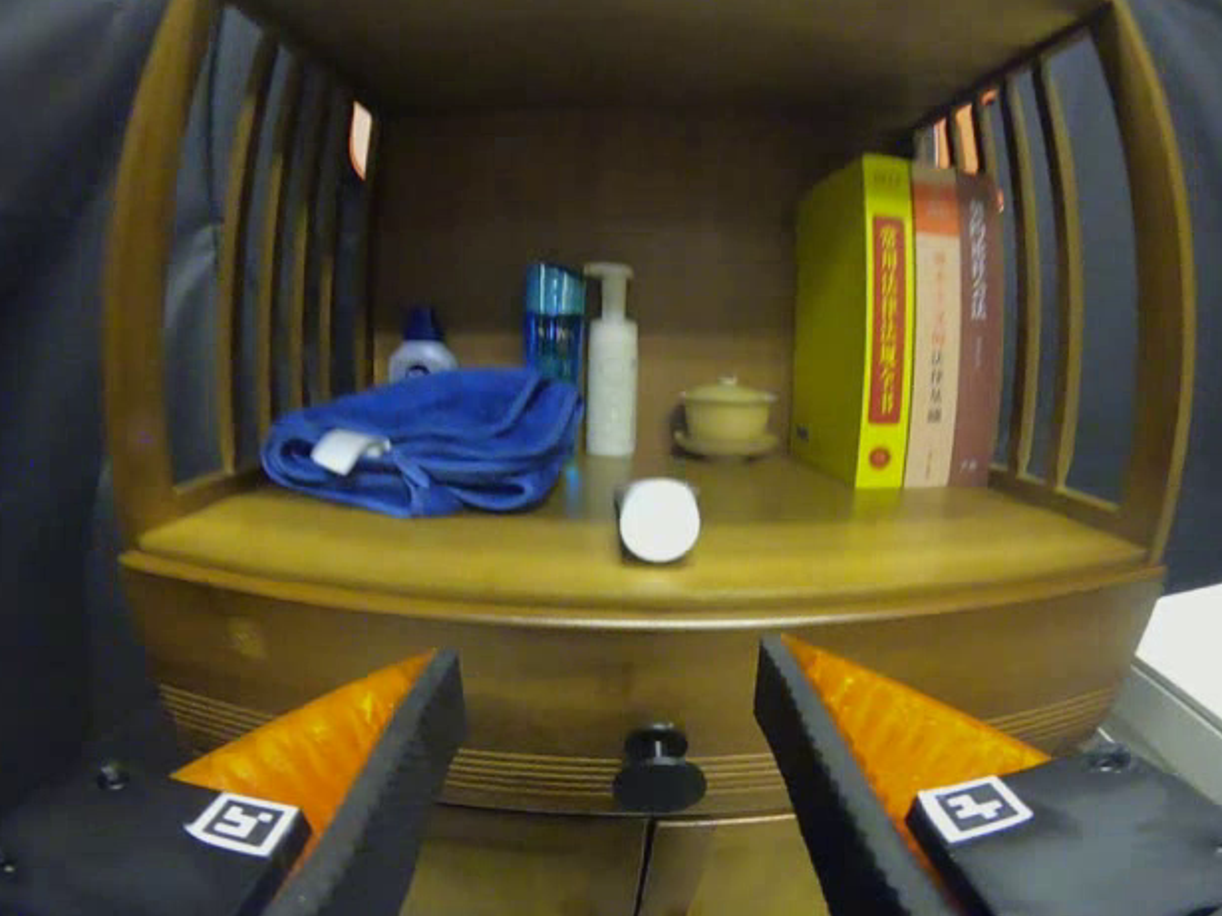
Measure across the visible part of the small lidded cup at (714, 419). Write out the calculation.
Real size ≈ 8.6 cm
Opposite edges: (674, 419), (773, 419)
Size in pixels = 773 − 674 = 99 px
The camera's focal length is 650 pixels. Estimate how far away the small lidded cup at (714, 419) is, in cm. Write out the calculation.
Depth = focal length × real size / size in pixels = 650 × 8.6 / 99 = 56.5 cm
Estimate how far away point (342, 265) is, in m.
0.536
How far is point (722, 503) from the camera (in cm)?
41.6
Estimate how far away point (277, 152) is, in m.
0.390
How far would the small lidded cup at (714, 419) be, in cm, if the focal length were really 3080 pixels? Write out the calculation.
Depth = focal length × real size / size in pixels = 3080 × 8.6 / 99 = 267.6 cm
